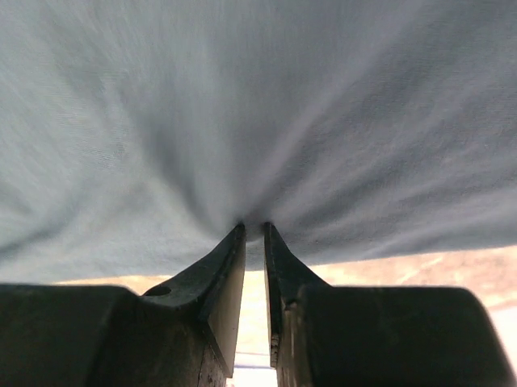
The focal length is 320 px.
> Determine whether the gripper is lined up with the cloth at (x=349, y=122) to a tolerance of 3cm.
No
